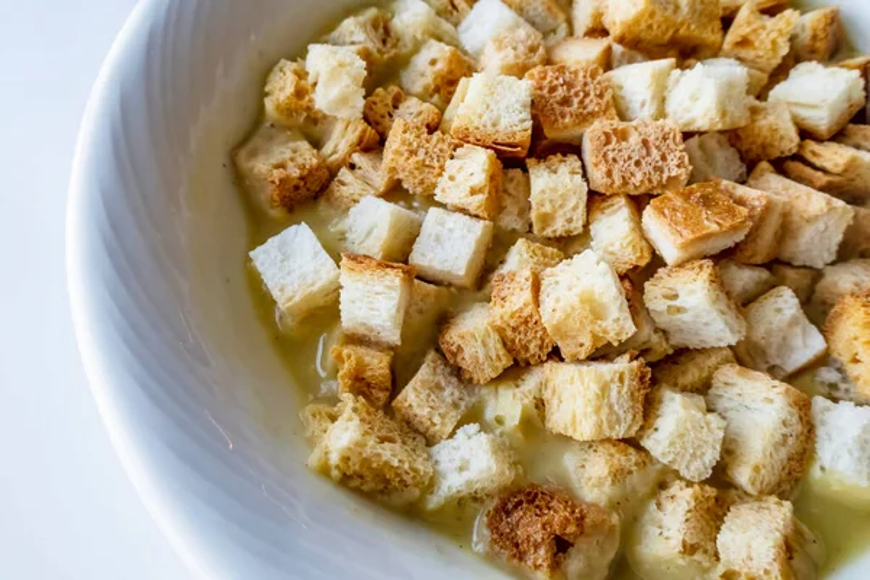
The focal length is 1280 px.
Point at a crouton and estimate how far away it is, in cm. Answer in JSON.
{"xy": [761, 431], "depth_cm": 16.1}
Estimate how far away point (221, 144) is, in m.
0.17
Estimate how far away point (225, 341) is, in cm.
16.1
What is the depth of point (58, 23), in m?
0.21
